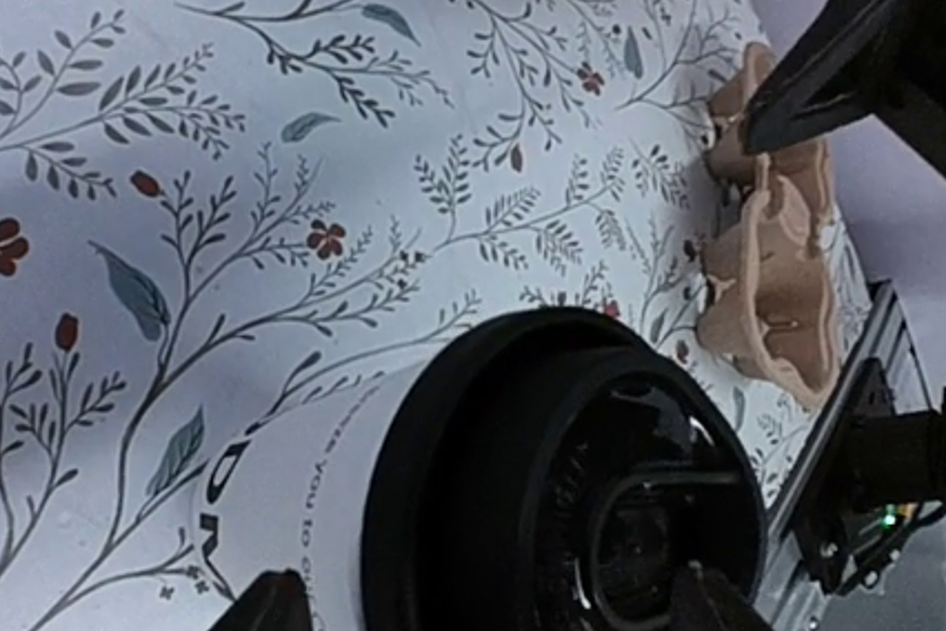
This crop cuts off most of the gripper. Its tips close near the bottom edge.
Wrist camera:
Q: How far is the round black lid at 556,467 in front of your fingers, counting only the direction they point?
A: 1.9 cm
